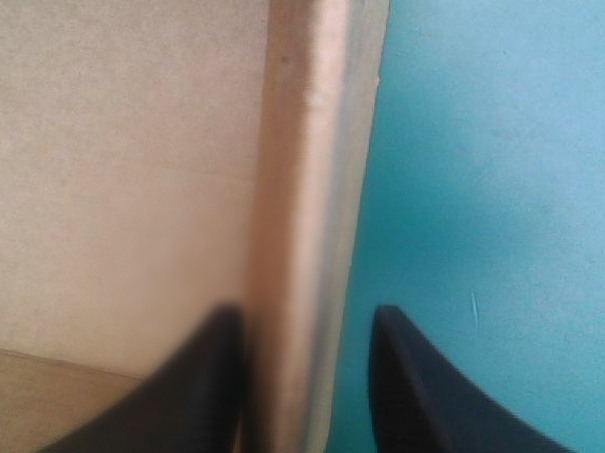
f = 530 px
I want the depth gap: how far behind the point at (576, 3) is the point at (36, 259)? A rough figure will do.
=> 5 cm
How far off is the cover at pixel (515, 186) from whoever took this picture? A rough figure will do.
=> 16 cm
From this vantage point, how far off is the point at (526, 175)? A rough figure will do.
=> 16 cm
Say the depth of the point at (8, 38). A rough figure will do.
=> 17 cm
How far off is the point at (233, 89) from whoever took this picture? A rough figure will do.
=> 16 cm
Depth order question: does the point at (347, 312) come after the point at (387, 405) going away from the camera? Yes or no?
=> Yes
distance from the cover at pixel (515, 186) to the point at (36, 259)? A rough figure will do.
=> 16 cm
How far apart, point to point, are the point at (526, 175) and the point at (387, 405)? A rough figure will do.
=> 9 cm
